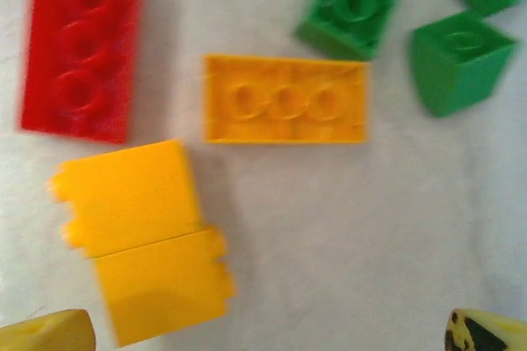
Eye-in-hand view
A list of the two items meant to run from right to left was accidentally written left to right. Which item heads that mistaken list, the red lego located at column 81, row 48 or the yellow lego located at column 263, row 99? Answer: the red lego
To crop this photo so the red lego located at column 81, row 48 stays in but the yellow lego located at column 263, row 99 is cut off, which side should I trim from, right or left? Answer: right
